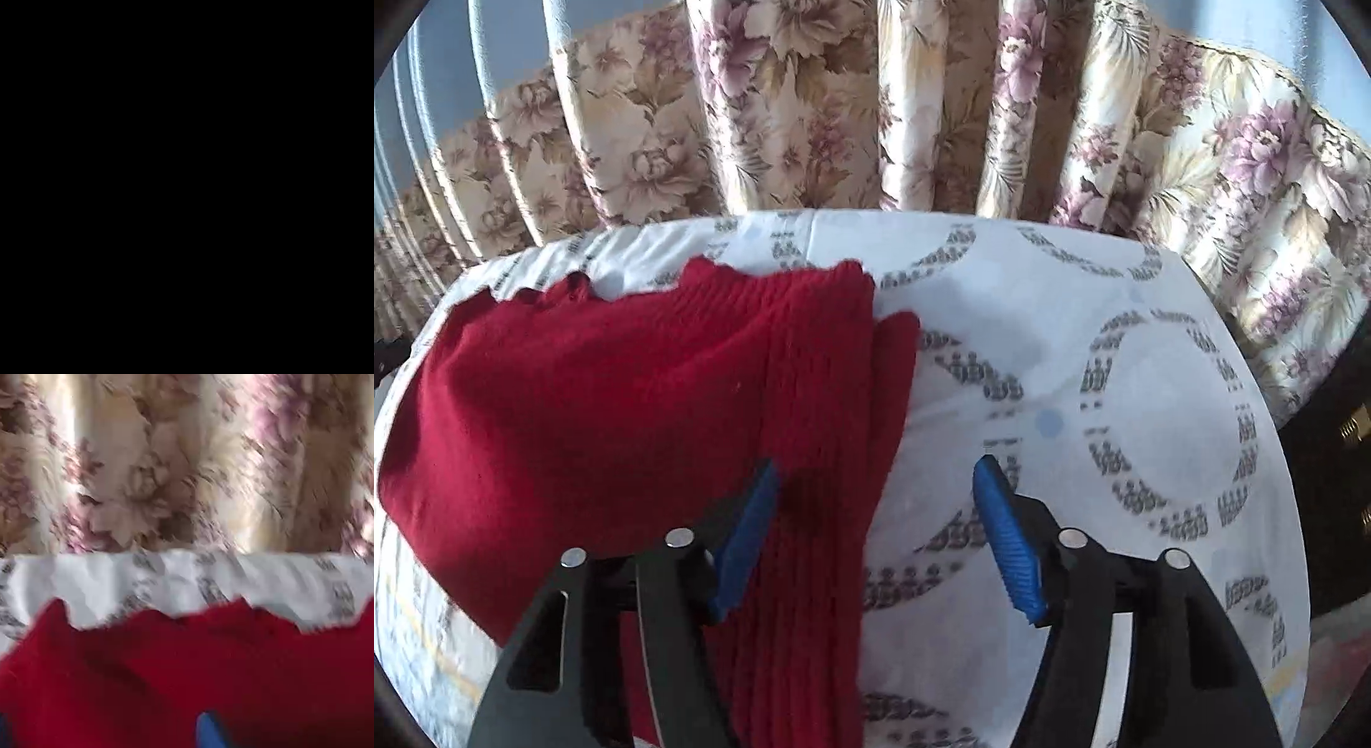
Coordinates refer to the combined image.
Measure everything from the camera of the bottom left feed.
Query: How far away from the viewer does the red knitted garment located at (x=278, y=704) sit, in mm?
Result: 187 mm
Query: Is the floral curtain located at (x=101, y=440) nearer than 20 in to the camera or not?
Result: yes
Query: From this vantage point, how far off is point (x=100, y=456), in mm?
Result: 418 mm
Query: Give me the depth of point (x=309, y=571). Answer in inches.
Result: 13.9 in
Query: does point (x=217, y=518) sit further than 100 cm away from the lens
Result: no
